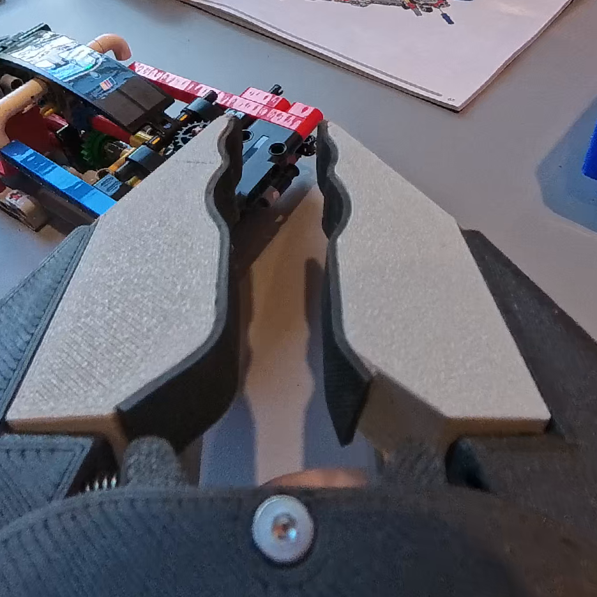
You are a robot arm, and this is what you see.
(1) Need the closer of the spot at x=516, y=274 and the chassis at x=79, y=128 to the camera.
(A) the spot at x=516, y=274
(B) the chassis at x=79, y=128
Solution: (A)
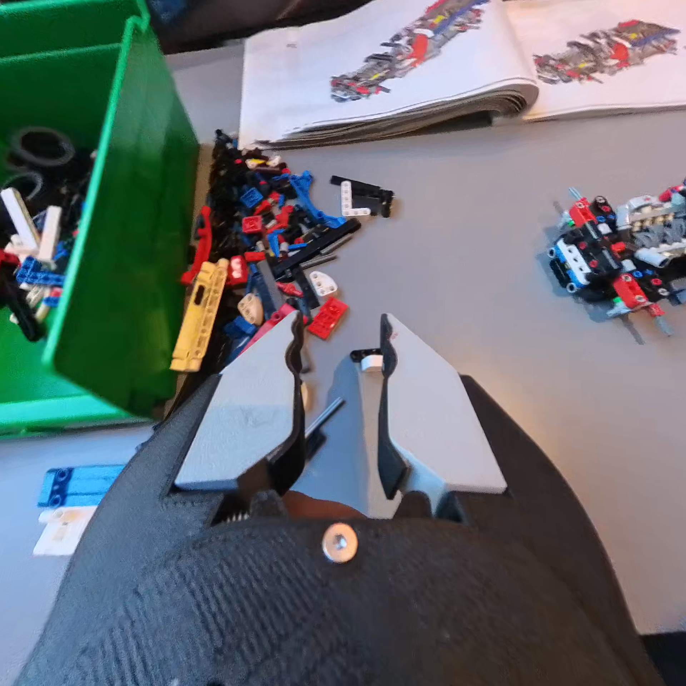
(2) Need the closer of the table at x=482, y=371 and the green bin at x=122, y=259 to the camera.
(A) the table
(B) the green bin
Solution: (B)
